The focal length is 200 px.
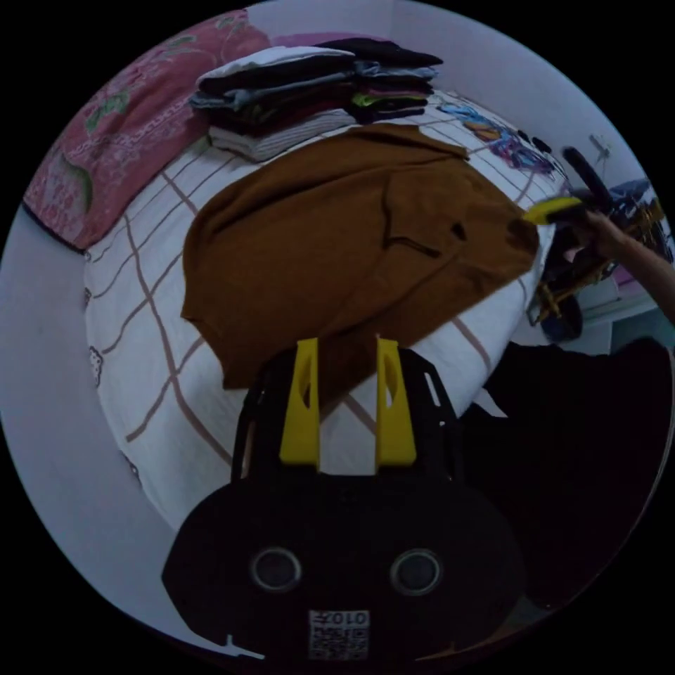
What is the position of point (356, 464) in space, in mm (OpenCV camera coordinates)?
(23, 150, 222)

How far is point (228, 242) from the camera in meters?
0.25

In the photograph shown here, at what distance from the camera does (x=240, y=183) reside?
23.8 cm

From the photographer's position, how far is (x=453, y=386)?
8.99 inches

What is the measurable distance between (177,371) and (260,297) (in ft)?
0.56

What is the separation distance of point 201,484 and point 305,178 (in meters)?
0.50

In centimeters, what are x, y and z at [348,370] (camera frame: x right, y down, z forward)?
(1.1, 3.0, 22.7)

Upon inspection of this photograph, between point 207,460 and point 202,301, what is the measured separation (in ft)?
0.75

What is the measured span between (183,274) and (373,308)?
313 mm

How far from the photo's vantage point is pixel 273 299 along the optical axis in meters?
0.23

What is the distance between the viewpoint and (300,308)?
0.23m

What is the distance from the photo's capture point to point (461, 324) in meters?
0.24

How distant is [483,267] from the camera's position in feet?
0.73

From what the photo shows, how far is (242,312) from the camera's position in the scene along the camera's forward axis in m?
0.23

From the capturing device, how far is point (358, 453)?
0.734ft

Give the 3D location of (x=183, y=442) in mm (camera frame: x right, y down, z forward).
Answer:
(-229, 143, 214)

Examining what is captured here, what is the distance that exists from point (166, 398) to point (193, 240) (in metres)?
0.26

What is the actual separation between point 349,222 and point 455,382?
0.26 m
